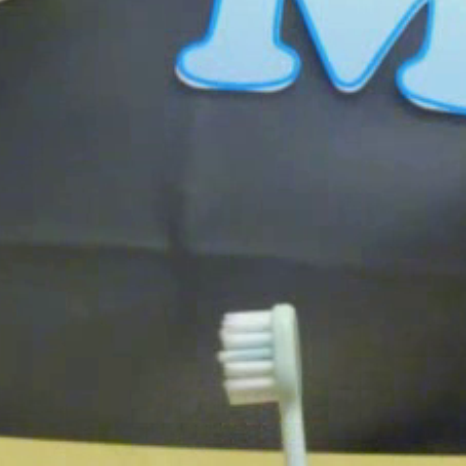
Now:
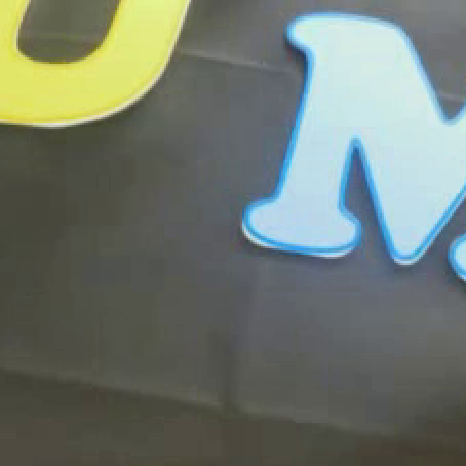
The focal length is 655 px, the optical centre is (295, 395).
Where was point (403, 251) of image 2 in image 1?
[346, 78]
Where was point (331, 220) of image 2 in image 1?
[268, 55]
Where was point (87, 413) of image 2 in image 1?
[41, 277]
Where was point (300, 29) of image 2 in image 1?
out of view
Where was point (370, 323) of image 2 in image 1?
[319, 153]
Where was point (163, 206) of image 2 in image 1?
[94, 65]
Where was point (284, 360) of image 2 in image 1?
[233, 202]
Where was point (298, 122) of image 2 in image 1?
out of view
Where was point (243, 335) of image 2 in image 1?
[187, 181]
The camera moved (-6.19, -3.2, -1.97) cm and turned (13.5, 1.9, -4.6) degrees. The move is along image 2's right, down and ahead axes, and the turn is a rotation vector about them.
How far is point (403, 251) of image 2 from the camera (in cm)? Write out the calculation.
Same point in image 1: (346, 78)
Lens distortion: too large to triangulate
Depth ≈ 69.9 cm
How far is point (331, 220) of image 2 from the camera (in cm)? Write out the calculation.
Same point in image 1: (268, 55)
Lens distortion: too large to triangulate
Depth ≈ 68.6 cm
